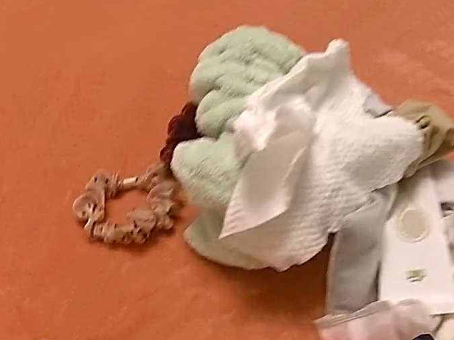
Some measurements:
1. What's the distance from my viewpoint to the beige scrunchie at (162, 191)?
A. 29.8cm B. 16.2cm C. 54.8cm
A. 29.8cm
2. What's the minimum gripper opening that fits around the beige scrunchie at (162, 191)?
A. 7.7cm B. 3.8cm C. 15.8cm
A. 7.7cm
